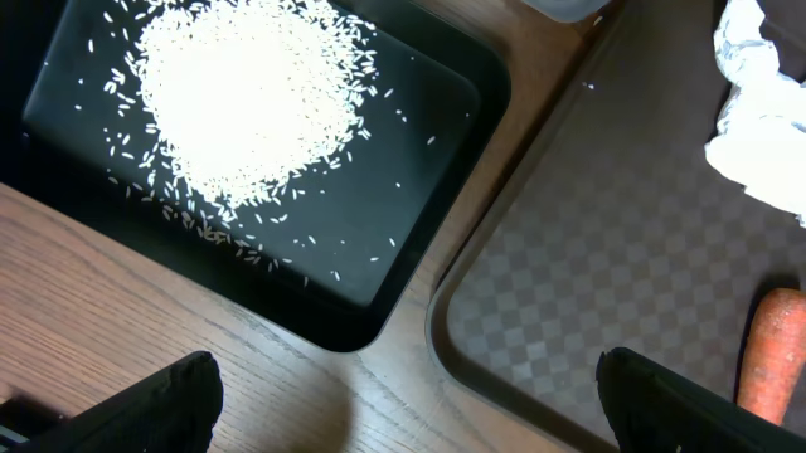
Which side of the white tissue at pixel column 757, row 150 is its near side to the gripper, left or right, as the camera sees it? left
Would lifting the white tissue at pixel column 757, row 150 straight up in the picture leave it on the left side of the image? no
